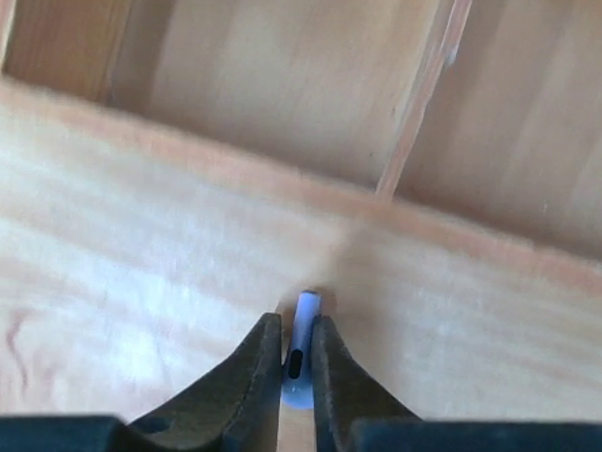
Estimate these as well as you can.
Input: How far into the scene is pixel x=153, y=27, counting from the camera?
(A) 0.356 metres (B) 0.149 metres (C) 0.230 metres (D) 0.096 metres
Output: B
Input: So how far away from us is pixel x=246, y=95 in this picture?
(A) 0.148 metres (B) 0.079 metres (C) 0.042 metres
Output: A
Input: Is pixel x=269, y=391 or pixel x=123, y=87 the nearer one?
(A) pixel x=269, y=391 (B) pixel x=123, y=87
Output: A
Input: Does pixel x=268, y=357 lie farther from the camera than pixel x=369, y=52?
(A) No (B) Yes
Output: A
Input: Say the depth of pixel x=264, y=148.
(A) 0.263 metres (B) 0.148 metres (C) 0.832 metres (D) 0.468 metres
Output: B
